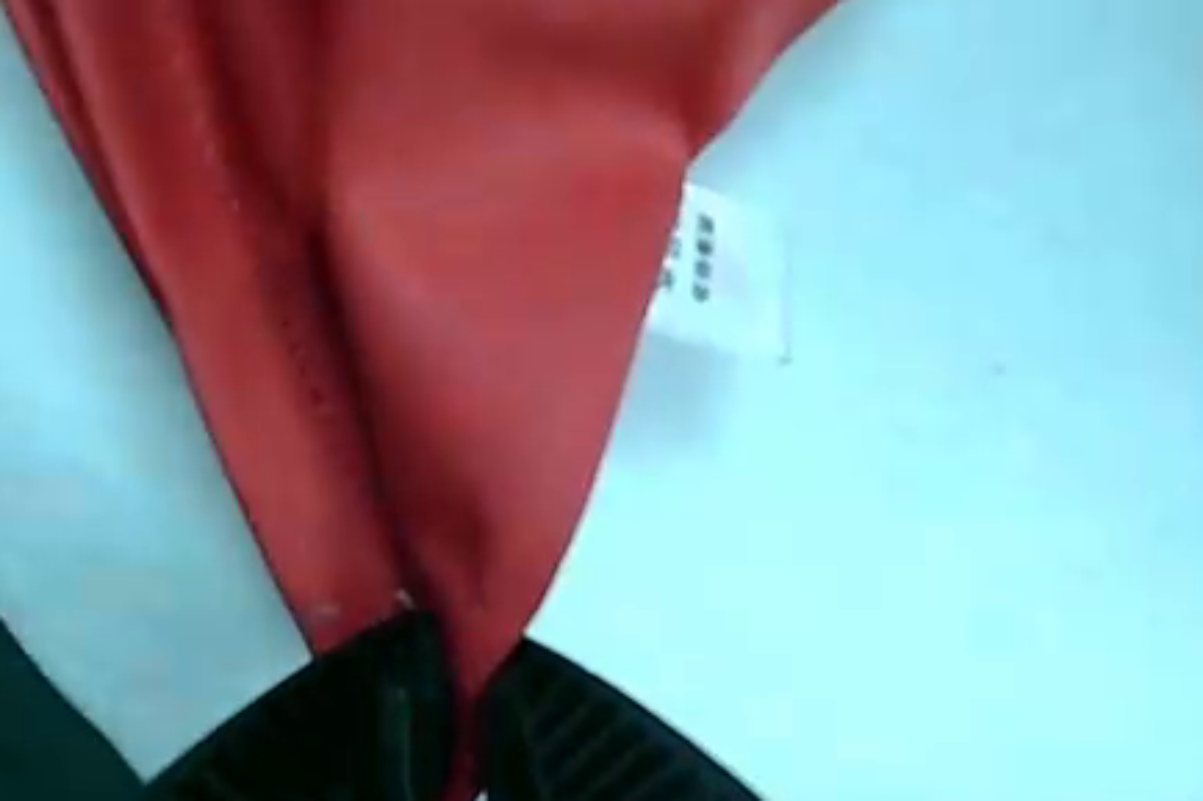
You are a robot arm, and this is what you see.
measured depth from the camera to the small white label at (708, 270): 12.8 cm
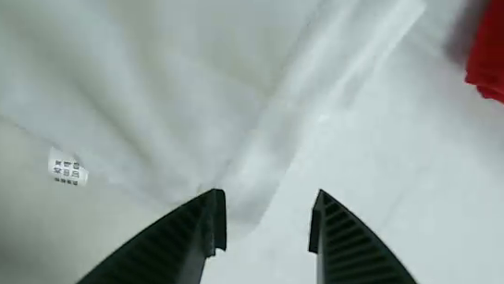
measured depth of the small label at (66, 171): 18.2 cm
